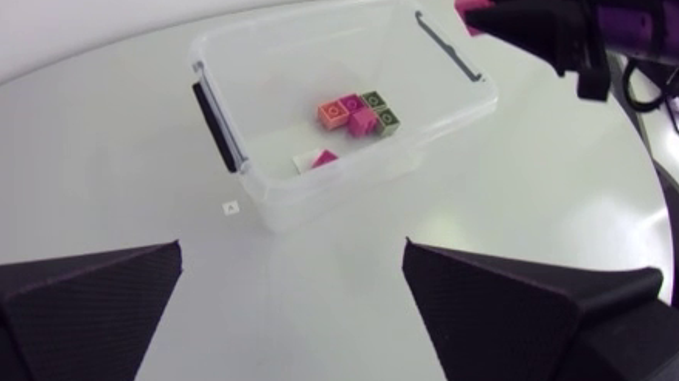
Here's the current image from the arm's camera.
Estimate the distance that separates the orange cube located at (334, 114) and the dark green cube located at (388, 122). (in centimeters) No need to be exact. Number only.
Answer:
8
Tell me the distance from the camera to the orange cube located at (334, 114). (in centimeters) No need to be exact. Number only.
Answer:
48
